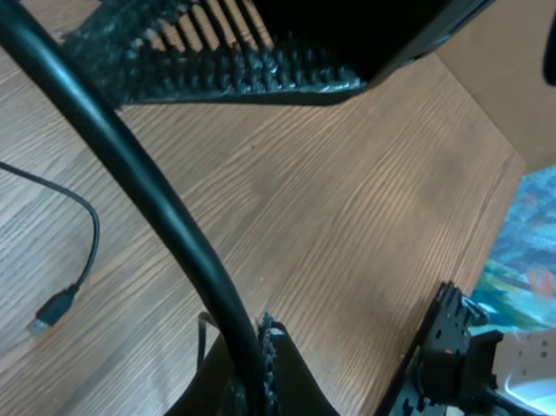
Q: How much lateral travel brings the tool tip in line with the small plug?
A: Left: 0.197 m.
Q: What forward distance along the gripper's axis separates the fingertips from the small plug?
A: About 0.226 m.
